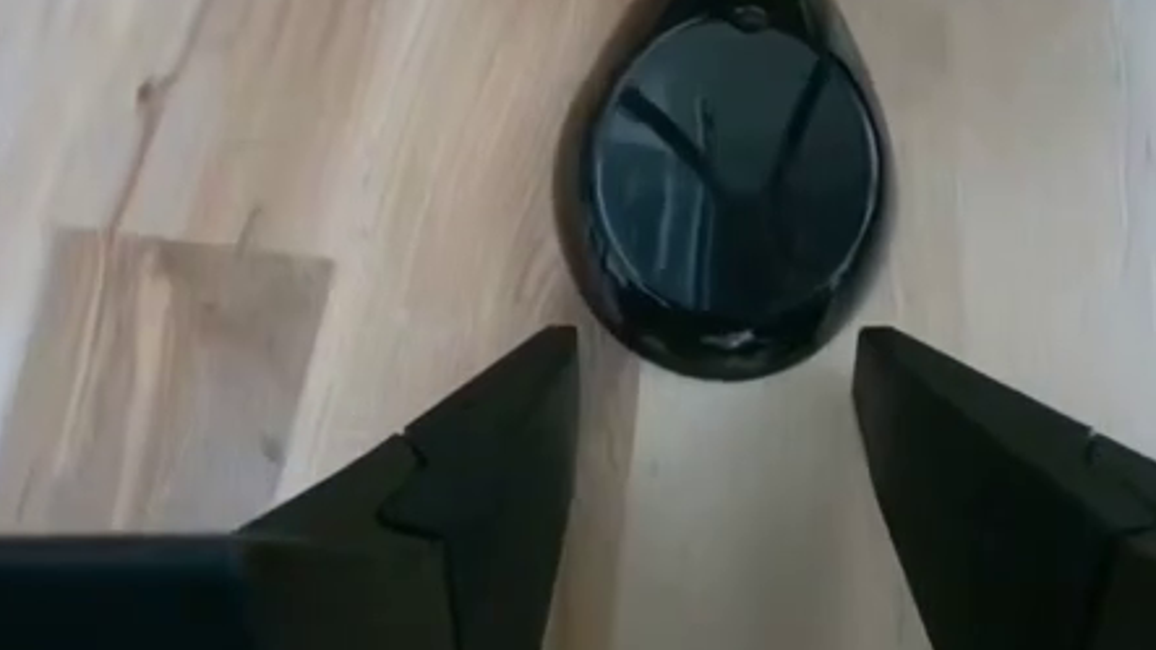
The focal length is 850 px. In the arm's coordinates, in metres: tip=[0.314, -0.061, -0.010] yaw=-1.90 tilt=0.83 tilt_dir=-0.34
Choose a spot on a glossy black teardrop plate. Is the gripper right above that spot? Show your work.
Glossy black teardrop plate: pixel (724, 150)
Where the gripper would land: (722, 372)
Error right in the picture ≈ 0.000 m
Error up in the picture ≈ 0.024 m
Picture right, in the arm's axes = (cos(yaw), sin(yaw)) = (cos(-1.90), sin(-1.90)) = (-0.323, -0.946)
Picture up, in the arm's axes = (-sin(yaw), cos(yaw)) = (0.946, -0.323)
Move = error right × picture right + error up × picture up = 0.000 × (-0.323, -0.946) + 0.024 × (0.946, -0.323) = (0.023, -0.008) m
New position = tip + move = (0.314, -0.061) + (0.023, -0.008) = (0.337, -0.069) m
Length of the move = √(0.023² + (-0.008)²) = 0.024 m
Lined up (within 0.02 m)? 0.024 ≥ 0.02, so no
